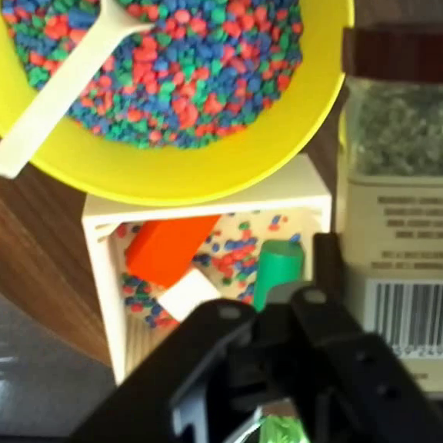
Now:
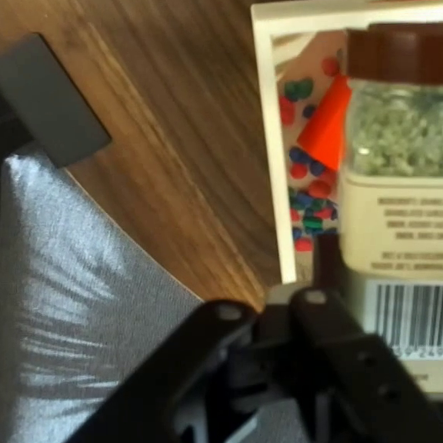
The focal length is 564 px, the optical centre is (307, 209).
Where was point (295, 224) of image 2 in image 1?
[130, 296]
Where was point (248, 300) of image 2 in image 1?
[100, 341]
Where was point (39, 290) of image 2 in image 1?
out of view
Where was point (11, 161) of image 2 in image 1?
out of view
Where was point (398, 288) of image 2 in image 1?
moved
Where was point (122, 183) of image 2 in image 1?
[5, 271]
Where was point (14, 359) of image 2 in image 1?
out of view
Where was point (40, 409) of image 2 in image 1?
out of view
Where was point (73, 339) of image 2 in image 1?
out of view
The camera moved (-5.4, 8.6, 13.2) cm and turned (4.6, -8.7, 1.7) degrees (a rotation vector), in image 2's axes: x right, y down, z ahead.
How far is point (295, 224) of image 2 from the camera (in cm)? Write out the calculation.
Match in image 1: (130, 296)
Lens distortion: small
With the camera's turn undone = (130, 296) rotated by (-4.6, 8.7, -1.7) degrees = (222, 343)
Shift in y = 343 - 224 = 119 px
Pixels from centre = 343 - 209 = 134 px
Depth = (focal length * move down - pixels from centre * move ahead) / shift = (564 * 8.6 - 134 * 13.2) / 119 = (4850.4 - 1768.8) / 119 = 3081.6 / 119 = 25.9 cm
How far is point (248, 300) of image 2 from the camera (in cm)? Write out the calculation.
Match in image 1: (100, 341)
Lens distortion: small
With the camera's turn undone = (100, 341) rotated by (-4.6, 8.7, -1.7) degrees = (194, 388)
Shift in y = 388 - 300 = 88 px
Pixels from centre = 388 - 209 = 179 px
Depth = (focal length * move down - pixels from centre * move ahead) / shift = (564 * 8.6 - 179 * 13.2) / 88 = (4850.4 - 2362.8) / 88 = 2487.6 / 88 = 28.3 cm
